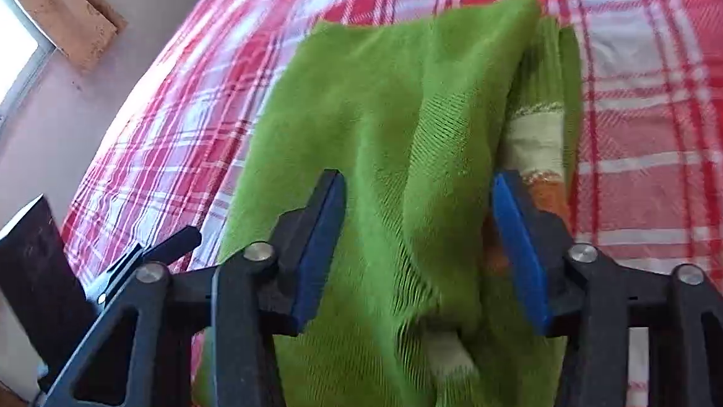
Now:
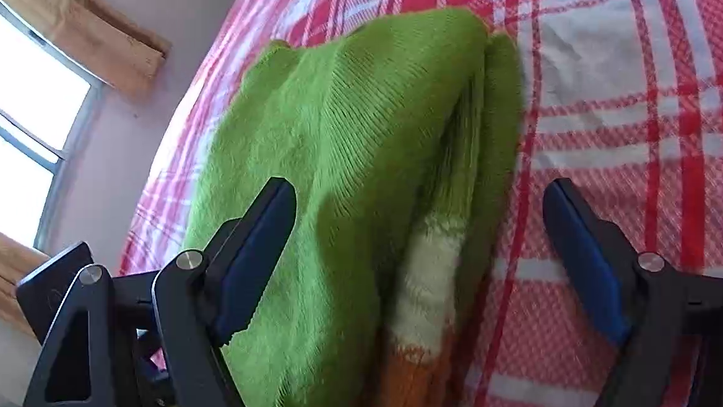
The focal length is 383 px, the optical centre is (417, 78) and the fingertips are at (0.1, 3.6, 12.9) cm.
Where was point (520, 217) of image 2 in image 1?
[595, 154]
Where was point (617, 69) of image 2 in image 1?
[643, 58]
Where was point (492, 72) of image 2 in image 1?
[563, 47]
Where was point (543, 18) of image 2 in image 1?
[590, 26]
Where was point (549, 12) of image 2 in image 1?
[593, 23]
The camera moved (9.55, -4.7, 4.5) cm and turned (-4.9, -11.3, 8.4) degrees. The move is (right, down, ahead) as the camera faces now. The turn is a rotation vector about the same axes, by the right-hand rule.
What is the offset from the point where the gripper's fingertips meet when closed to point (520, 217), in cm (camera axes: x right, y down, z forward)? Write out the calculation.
Same point in image 1: (595, 154)
Lens distortion: too large to triangulate
Depth ≈ 11.9 cm
Right of the camera ≈ 3.5 cm
Down from the camera ≈ 4.6 cm
From the fingertips = (right, down, depth) − fingertips = (3.5, 4.6, 11.9) − (0.1, 3.6, 12.9) = (3.4, 1.0, -1.0) cm
Between the fingers? maybe
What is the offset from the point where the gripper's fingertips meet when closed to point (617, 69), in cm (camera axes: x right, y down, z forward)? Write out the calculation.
Same point in image 1: (643, 58)
Lens distortion: too large to triangulate
Depth ≈ 11.9 cm
Right of the camera ≈ 6.9 cm
Down from the camera ≈ -0.3 cm
From the fingertips = (right, down, depth) − fingertips = (6.9, -0.3, 11.9) − (0.1, 3.6, 12.9) = (6.8, -3.9, -1.0) cm
Between the fingers? no
